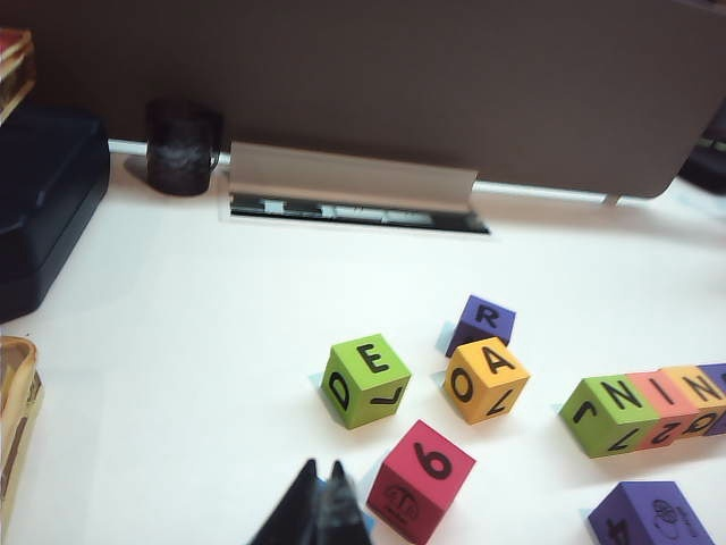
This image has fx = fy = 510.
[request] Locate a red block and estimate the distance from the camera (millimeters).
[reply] x=420, y=483, 336 mm
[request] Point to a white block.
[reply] no white block visible
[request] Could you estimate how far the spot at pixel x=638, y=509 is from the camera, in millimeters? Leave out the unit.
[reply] 362
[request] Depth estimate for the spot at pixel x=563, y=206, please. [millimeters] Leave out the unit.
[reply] 898
